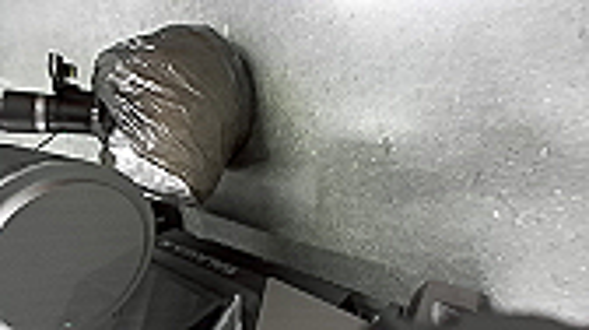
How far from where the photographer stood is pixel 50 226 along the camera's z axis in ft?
0.78

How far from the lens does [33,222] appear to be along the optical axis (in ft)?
0.75

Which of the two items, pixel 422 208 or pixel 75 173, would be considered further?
pixel 422 208

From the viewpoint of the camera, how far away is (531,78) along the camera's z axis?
33.2 centimetres

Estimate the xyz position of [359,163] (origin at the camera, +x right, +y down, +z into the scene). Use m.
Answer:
(0.093, -0.002, 0.448)

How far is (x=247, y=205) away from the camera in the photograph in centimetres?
57.8

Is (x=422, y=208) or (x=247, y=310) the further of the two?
(x=422, y=208)

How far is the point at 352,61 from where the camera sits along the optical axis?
44.0 cm

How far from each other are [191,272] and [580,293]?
1.393ft

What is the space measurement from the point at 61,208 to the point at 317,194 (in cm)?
33.0

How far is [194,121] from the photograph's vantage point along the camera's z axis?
43.0 cm

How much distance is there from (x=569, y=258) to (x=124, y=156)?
1.802 feet

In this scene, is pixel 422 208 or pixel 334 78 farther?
pixel 334 78

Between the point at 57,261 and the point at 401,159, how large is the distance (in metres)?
0.38

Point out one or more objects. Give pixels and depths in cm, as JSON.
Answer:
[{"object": "glossy grey-brown plastic trash bag", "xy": [187, 96], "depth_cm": 42.5}]

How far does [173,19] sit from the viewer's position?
639 millimetres

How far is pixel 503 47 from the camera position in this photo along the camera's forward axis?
343 millimetres

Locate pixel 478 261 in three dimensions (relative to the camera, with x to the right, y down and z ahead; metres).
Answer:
(0.220, 0.115, 0.376)
